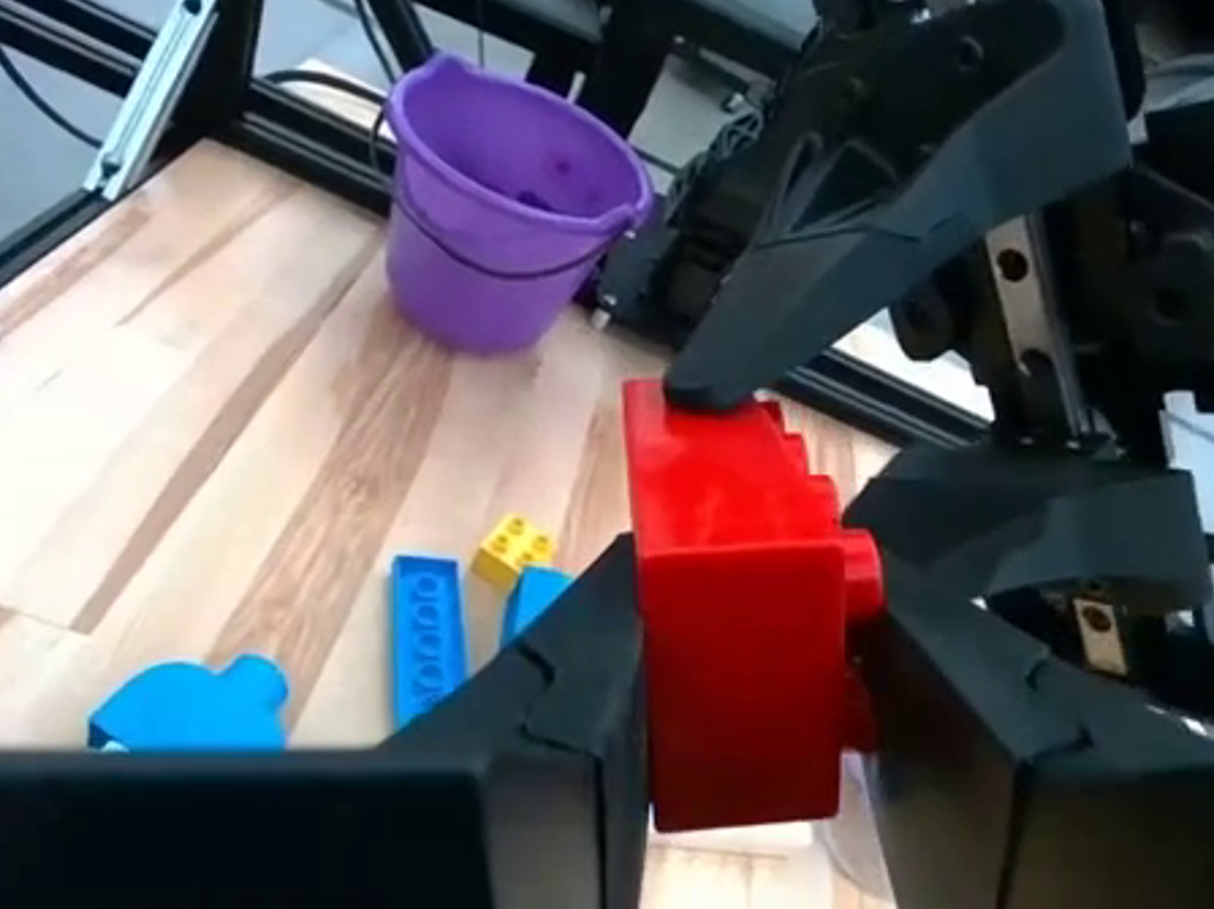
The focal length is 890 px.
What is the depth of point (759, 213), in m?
0.60
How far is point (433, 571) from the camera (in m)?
0.45
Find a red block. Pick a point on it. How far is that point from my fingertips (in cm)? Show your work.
Where the fingertips would meet: pixel (758, 573), depth ≈ 10.9 cm
Red block: pixel (759, 579), depth ≈ 8.0 cm
Forward = object depth − fingertip depth = 8.0 − 10.9 = -2.9 cm
Right of the fingertips ≈ -0.3 cm
Down from the fingertips ≈ -0.4 cm
Straight-line distance = √(forward² + right² + down²) = √((-2.9)² + (-0.3)² + (-0.4)²) = 2.9 cm
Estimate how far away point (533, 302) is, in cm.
54.1
